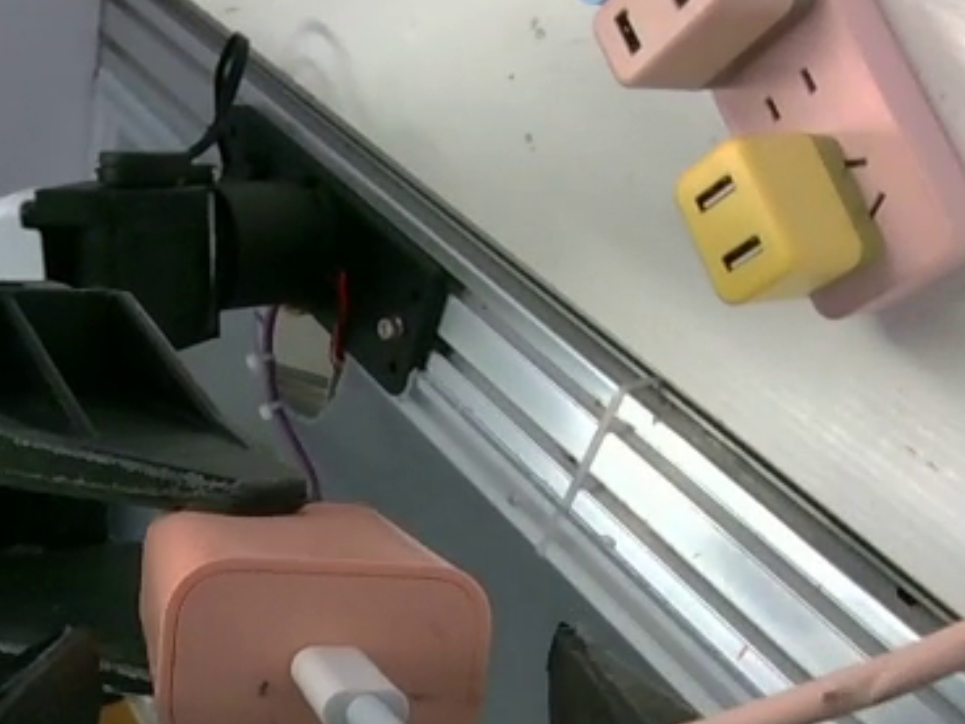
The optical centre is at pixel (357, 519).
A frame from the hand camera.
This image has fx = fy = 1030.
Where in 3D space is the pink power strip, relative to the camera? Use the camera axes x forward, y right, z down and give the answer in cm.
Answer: (28.3, 13.4, -12.2)
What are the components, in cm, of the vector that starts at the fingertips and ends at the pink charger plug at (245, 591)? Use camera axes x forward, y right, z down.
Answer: (-2.3, -0.8, -1.0)
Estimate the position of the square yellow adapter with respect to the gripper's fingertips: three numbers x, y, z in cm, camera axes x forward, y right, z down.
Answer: (11.3, 11.5, -9.4)
